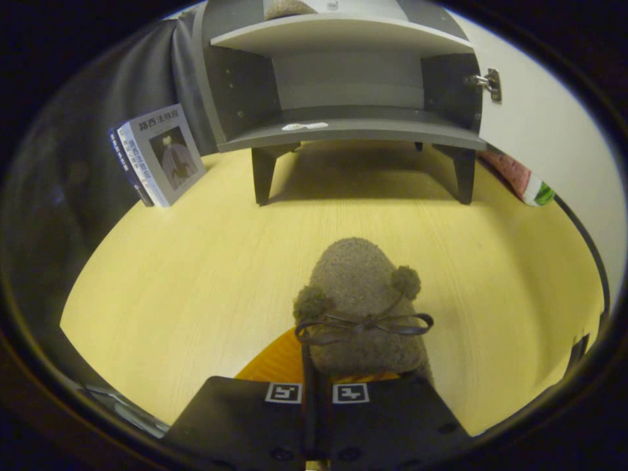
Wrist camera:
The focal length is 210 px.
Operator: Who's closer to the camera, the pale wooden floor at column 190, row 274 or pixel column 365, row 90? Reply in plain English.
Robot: The pale wooden floor at column 190, row 274 sits closer.
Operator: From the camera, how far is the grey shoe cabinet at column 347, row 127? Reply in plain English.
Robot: 225 mm or so.
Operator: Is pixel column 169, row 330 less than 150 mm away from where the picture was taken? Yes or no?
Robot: no
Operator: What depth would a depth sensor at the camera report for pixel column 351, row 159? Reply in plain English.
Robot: That's 425 mm.
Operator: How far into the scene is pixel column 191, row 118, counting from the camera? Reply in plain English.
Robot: I'd say 541 mm.
